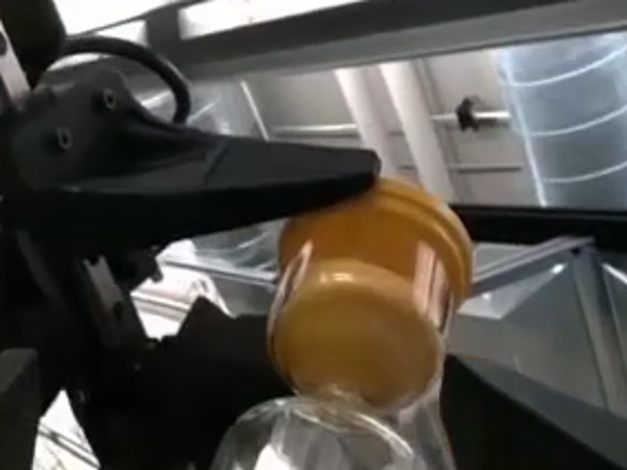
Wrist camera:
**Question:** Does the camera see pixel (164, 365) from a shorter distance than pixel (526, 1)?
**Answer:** yep

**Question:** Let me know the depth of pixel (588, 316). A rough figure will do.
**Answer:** about 7 feet

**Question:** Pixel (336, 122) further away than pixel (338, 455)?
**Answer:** yep

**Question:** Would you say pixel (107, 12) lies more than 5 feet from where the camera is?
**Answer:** yep

